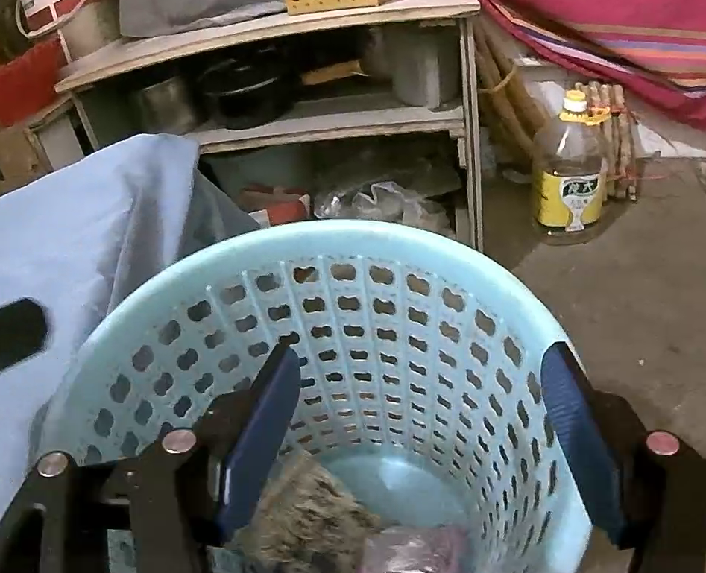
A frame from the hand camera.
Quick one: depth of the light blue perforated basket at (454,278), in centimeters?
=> Around 23.8 centimeters
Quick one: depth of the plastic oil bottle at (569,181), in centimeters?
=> Around 83.3 centimeters
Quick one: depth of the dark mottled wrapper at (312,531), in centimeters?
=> Around 30.9 centimeters
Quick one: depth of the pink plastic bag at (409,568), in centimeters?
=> Around 27.8 centimeters
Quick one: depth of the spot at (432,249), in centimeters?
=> Around 24.0 centimeters
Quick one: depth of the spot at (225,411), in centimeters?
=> Around 9.6 centimeters
